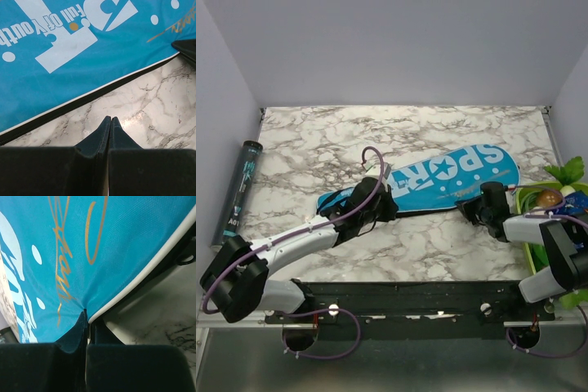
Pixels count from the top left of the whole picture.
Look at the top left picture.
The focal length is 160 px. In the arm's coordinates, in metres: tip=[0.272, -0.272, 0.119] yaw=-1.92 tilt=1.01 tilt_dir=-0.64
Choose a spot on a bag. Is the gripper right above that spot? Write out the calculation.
Bag: at (88, 49)
Spot straight below the gripper: (86, 117)
Gap right in the image ≈ -0.004 m
Gap up in the image ≈ 0.094 m
Image right, in the arm's axes = (cos(yaw), sin(yaw)) = (cos(-1.92), sin(-1.92)) = (-0.342, -0.940)
Image up, in the arm's axes = (-sin(yaw), cos(yaw)) = (0.940, -0.342)
Move = gap right × image right + gap up × image up = -0.004 × (-0.342, -0.940) + 0.094 × (0.940, -0.342) = (0.090, -0.028) m
New position = tip + move = (0.272, -0.272) + (0.090, -0.028) = (0.362, -0.300) m
Length of the move = √(0.090² + (-0.028)²) = 0.094 m
Lined up (within 0.02 m)? 0.094 ≥ 0.02, so no
